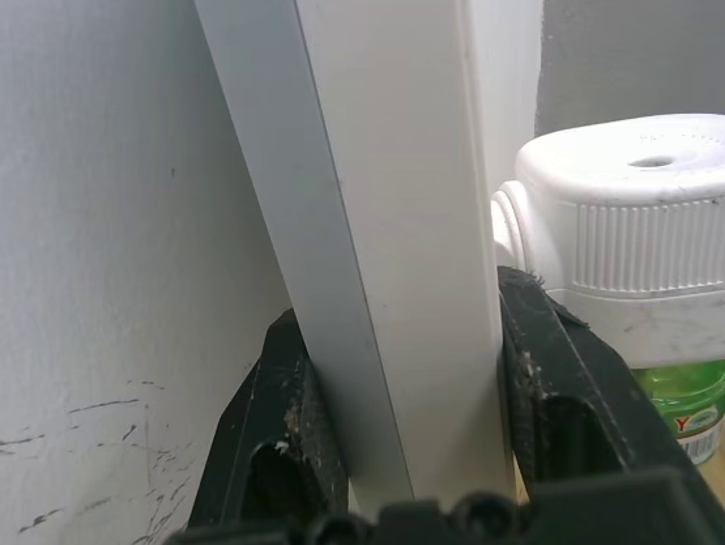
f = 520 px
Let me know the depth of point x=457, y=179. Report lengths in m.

0.060 m.

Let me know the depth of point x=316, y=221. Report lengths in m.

0.064 m.

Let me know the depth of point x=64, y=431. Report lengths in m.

0.092 m.

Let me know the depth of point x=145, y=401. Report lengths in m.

0.107 m.

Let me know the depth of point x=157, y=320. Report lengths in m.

0.106 m.

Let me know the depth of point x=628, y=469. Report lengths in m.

0.063 m.

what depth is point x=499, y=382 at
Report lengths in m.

0.071 m.

